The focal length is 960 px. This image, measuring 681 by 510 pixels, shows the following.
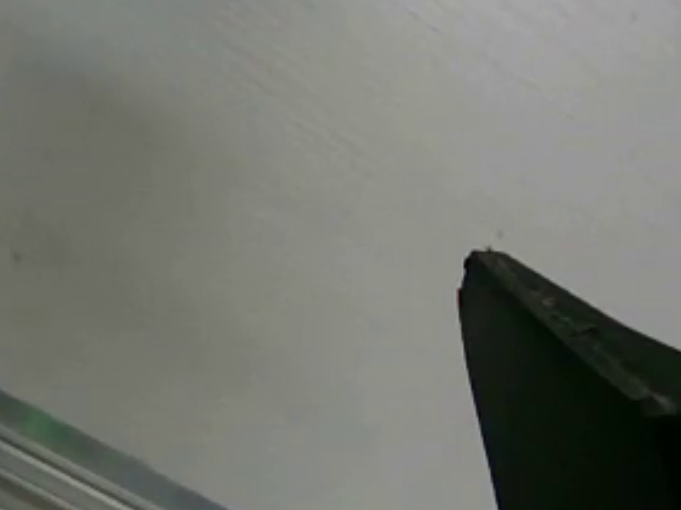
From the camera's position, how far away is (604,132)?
0.972 ft

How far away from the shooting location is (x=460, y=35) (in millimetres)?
278

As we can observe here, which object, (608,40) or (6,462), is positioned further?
(6,462)

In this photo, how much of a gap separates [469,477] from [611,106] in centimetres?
13.8

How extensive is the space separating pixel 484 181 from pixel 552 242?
0.102 feet

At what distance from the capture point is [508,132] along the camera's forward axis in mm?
293

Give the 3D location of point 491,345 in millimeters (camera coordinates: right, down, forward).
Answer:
(20, 12, 137)

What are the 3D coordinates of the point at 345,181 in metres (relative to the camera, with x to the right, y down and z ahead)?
(0.001, -0.023, 0.295)

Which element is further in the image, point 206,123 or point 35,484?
point 35,484

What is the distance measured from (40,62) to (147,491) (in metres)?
0.156

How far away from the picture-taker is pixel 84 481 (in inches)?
13.15

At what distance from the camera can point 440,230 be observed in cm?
30.5

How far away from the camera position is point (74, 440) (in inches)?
12.88

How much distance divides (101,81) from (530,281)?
0.181 m

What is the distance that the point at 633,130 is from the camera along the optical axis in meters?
0.297

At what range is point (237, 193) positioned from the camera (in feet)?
0.961

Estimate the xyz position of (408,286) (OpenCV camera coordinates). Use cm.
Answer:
(2.1, 1.0, 31.3)

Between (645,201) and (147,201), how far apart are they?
15.4 cm

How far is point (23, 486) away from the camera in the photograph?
1.087 ft
